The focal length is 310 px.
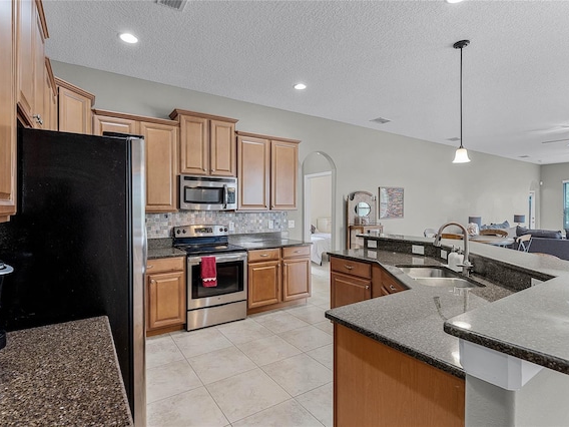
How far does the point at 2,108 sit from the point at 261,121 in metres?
3.90

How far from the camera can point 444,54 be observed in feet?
10.4

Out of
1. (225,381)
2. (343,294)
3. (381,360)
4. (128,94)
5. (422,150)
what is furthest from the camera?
(422,150)

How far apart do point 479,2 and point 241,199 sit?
9.78ft

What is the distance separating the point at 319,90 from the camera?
4.09 m

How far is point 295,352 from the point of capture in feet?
9.44

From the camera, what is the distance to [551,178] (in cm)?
1087

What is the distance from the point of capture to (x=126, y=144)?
5.02 feet

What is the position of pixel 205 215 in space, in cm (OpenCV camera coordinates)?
(-105, 2, 402)

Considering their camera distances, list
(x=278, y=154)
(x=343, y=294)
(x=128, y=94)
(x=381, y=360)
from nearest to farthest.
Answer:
(x=381, y=360), (x=343, y=294), (x=128, y=94), (x=278, y=154)

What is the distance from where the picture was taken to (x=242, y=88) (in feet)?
13.1

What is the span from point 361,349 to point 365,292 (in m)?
1.54

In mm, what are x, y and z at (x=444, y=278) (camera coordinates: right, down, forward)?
(1219, 494, 2381)

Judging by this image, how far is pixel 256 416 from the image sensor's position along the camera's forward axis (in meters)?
2.00

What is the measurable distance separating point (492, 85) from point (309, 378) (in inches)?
163

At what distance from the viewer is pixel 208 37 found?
9.19 ft

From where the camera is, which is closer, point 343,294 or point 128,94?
point 343,294

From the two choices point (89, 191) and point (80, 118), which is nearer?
point (89, 191)

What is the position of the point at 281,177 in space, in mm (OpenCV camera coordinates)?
(-42, -507, 4356)

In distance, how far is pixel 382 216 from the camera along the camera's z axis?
630 centimetres

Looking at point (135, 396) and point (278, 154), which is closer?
point (135, 396)

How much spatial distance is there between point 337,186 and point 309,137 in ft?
3.48

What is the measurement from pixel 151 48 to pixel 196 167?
4.21ft
